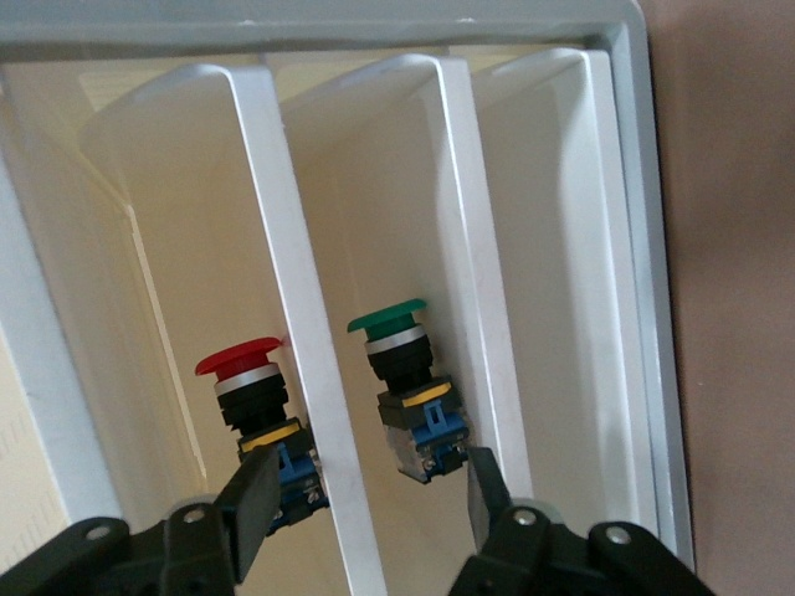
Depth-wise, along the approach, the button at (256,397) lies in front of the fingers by 3 centimetres.
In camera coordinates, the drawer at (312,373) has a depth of 15 centimetres.
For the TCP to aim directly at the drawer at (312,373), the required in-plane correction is 2 centimetres left and 4 centimetres up.
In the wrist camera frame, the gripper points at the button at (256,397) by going up.
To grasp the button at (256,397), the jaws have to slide left.
